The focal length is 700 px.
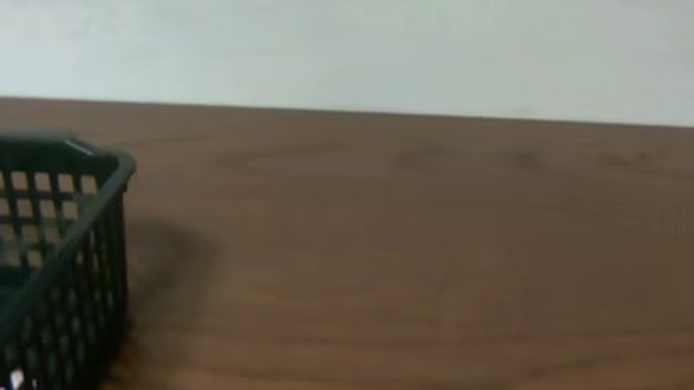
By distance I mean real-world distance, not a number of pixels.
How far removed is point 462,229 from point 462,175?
0.076m

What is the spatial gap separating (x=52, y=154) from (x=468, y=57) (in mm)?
357

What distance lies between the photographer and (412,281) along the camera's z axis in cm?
41.0

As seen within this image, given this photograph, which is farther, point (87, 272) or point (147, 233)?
point (147, 233)

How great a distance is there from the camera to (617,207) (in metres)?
0.482

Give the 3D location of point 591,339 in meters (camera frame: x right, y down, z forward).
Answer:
(0.131, 0.077, 0.363)

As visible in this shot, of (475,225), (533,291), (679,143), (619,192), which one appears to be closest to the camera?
(533,291)

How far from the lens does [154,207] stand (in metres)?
0.483

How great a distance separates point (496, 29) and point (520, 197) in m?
0.165

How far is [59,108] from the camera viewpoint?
2.065 ft

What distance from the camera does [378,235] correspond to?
1.483ft

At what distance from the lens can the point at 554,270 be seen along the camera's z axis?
417 mm

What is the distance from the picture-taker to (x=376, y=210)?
482 millimetres

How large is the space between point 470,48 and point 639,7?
0.144 meters

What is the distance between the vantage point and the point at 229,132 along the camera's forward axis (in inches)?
23.32

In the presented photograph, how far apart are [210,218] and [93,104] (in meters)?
0.233

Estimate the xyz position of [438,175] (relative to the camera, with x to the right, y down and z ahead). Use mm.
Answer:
(70, -14, 524)

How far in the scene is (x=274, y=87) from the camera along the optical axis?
61.7cm

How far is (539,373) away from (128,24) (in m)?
0.438

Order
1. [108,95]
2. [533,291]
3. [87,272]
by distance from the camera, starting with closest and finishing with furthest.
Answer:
[87,272] → [533,291] → [108,95]

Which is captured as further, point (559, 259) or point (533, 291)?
point (559, 259)

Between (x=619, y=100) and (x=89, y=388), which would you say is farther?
(x=619, y=100)

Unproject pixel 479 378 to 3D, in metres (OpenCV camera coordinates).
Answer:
(0.066, 0.090, 0.339)
